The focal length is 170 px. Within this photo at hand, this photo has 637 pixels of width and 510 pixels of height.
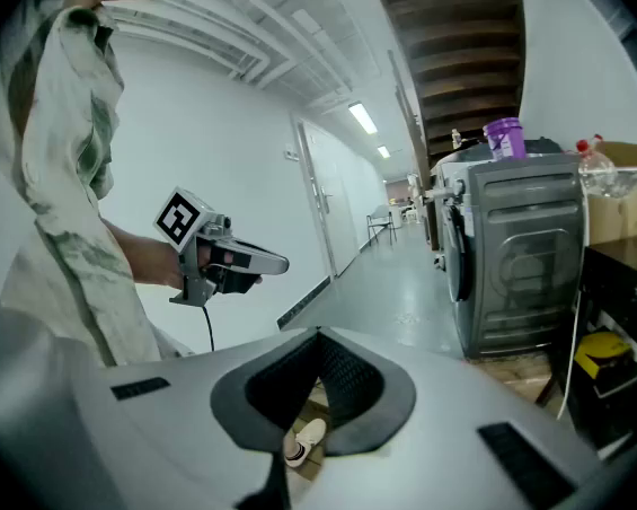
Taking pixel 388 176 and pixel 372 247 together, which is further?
pixel 388 176

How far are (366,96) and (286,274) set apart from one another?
294.1 centimetres

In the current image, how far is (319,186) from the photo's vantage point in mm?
2076

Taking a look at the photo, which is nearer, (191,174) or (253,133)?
(191,174)

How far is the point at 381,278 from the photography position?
1941 mm

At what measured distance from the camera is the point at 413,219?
4.37 metres

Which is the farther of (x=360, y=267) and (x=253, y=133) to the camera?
(x=360, y=267)

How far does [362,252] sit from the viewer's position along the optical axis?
3.18 m

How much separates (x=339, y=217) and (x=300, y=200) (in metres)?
0.83

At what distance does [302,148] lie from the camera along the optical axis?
6.199 ft

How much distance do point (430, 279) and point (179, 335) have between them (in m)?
2.12

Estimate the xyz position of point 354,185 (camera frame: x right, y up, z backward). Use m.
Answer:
(0.708, 1.358, -3.140)

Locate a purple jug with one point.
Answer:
(504,139)

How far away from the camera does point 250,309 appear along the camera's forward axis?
1.23m

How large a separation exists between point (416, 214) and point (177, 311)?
203.54 inches

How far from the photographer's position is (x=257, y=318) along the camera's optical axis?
4.162ft

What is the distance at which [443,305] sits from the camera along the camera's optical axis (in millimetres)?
1126

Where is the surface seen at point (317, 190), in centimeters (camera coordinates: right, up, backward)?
(-1.4, 80.9, -203.2)
